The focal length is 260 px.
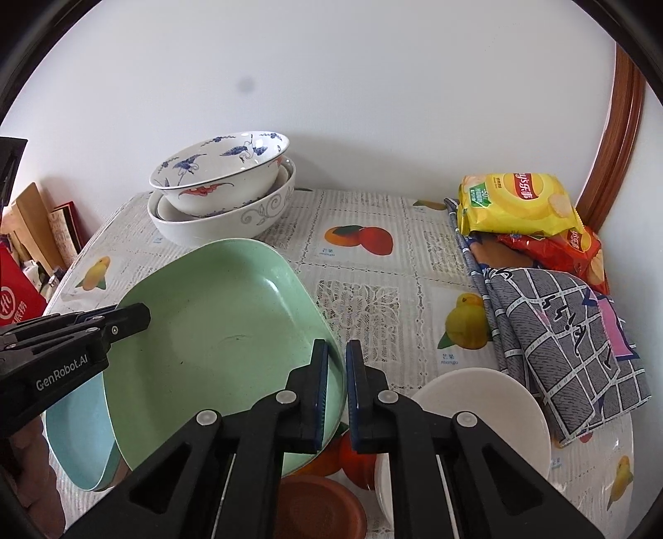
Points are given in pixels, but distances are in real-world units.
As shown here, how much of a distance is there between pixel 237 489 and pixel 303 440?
27 mm

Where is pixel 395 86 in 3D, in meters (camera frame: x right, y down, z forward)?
(0.084, -0.277, 0.276)

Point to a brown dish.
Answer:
[319, 506]

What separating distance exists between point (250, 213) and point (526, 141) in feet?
1.470

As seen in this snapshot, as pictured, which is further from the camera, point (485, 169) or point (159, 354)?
point (485, 169)

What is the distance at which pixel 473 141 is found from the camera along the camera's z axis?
317 mm

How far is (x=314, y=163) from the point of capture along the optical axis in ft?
1.222

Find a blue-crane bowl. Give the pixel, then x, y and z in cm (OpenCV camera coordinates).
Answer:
[220, 170], at (-17.4, -16.7, 32.7)

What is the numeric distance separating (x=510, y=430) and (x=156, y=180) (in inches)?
16.60

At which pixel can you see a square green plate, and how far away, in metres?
[216,332], 0.146 metres

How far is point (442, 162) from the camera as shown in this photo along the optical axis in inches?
13.85

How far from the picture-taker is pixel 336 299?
24.4 centimetres

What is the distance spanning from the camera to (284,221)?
0.329 meters

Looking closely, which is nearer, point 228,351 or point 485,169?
point 228,351

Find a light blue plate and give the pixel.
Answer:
(75, 435)

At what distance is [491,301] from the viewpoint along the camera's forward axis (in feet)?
0.732

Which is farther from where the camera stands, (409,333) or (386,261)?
(386,261)

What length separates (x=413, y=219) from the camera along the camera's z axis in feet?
1.130

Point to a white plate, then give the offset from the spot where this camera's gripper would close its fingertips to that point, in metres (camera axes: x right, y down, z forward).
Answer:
(489, 406), offset (0.104, 0.049, 0.009)

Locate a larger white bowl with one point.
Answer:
(232, 220)

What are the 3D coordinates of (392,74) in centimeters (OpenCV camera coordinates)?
(7.8, -29.2, 26.3)

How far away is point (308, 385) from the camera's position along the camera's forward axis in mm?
85

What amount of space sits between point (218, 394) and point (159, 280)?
8.2 centimetres
